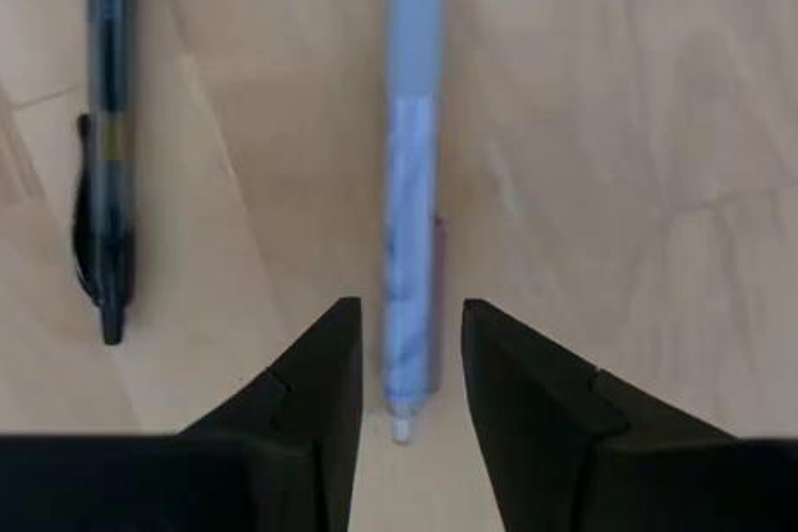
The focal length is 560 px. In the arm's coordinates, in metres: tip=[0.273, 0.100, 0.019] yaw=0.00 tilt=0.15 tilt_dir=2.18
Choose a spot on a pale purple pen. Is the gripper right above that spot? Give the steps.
Pale purple pen: pixel (408, 257)
Going straight down, the gripper lands at: (408, 287)
Error right in the image ≈ 0.000 m
Error up in the image ≈ 0.007 m
Image right, in the arm's axes = (cos(yaw), sin(yaw)) = (cos(0.00), sin(0.00)) = (1.000, 0.000)
Image up, in the arm's axes = (-sin(yaw), cos(yaw)) = (0.000, 1.000)
Move = error right × image right + error up × image up = 0.000 × (1.000, 0.000) + 0.007 × (0.000, 1.000) = (0.000, 0.007) m
Target = tip + move = (0.273, 0.100) + (0.000, 0.007) = (0.273, 0.107) m
Distance to move = √(0.000² + 0.007²) = 0.007 m
Lined up (within 0.02 m)? 0.007 < 0.02, so yes
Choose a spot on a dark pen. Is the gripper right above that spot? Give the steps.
Dark pen: pixel (105, 171)
Going straight down, the gripper lands at: (408, 287)
Error right in the image ≈ -0.069 m
Error up in the image ≈ 0.026 m
Image right, in the arm's axes = (cos(yaw), sin(yaw)) = (cos(0.00), sin(0.00)) = (1.000, 0.000)
Image up, in the arm's axes = (-sin(yaw), cos(yaw)) = (0.000, 1.000)
Move = error right × image right + error up × image up = -0.069 × (1.000, 0.000) + 0.026 × (0.000, 1.000) = (-0.069, 0.026) m
Target = tip + move = (0.273, 0.100) + (-0.069, 0.026) = (0.204, 0.126) m
Distance to move = √((-0.069)² + 0.026²) = 0.074 m
Lined up (within 0.02 m)? 0.074 ≥ 0.02, so no
